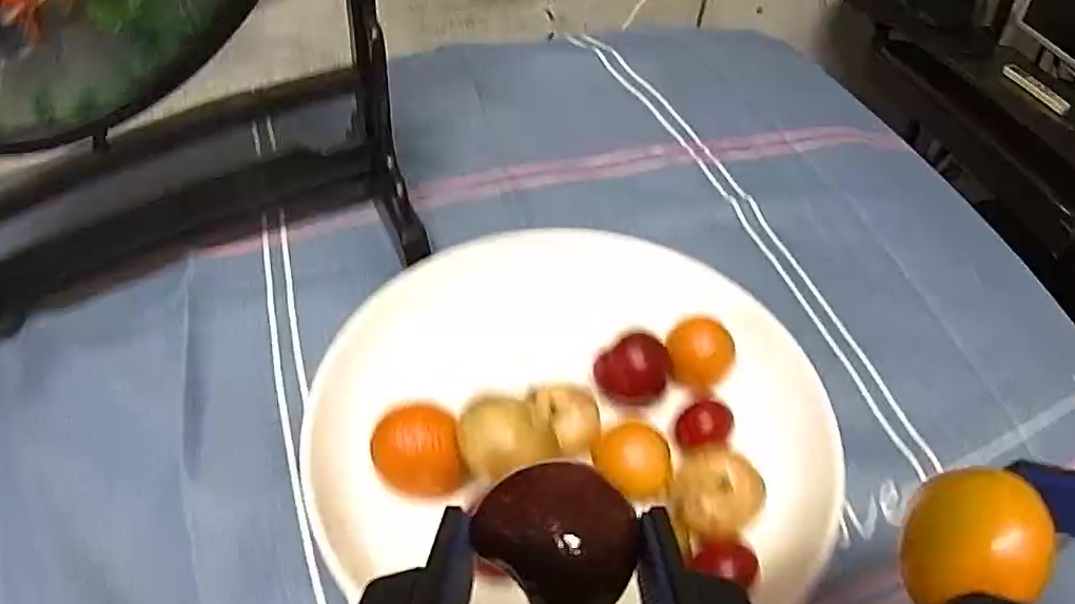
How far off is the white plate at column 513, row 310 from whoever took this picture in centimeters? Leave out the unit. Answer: 35.7
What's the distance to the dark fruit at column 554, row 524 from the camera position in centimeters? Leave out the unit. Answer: 11.0
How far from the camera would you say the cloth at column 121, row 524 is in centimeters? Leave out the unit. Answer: 26.8
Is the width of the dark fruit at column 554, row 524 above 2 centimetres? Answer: yep
